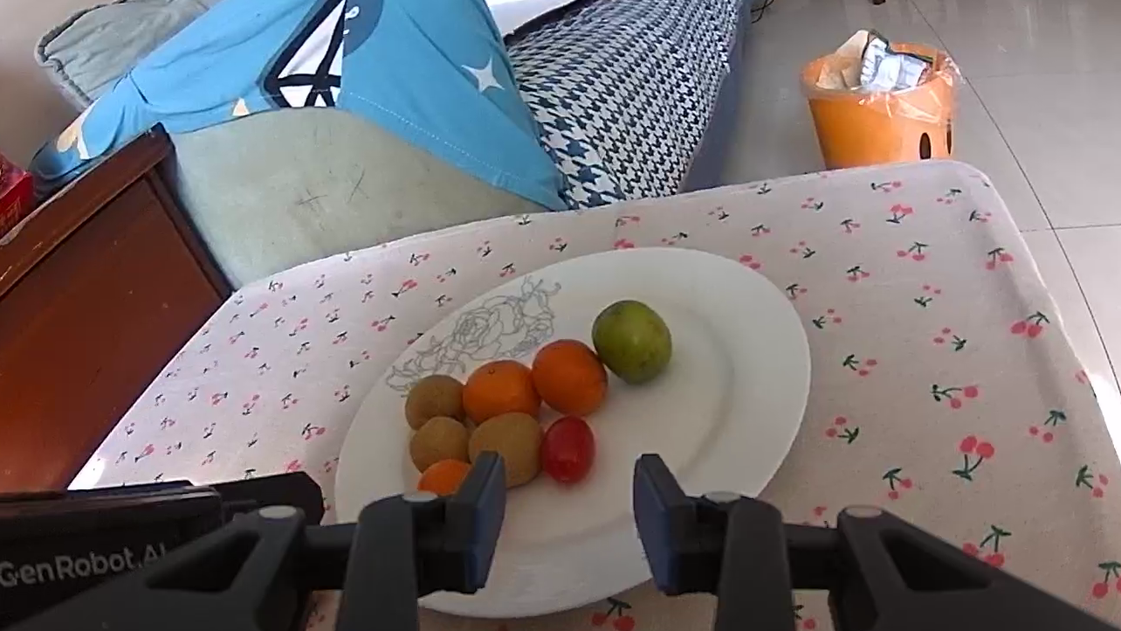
Suppose a fan blew on the orange bin seen at (865, 128) from the side that faces away from the centre of the picture. Which way would it get pushed, right or left?
left
Measuring in pixels up from the bottom edge of the photo, is the tomato seen at (569, 443) at a lesser height than the green fruit seen at (632, 340)?
yes
Which half of the frame is the better place to drop a tool that must not touch the orange bin seen at (865, 128), left or right?
left
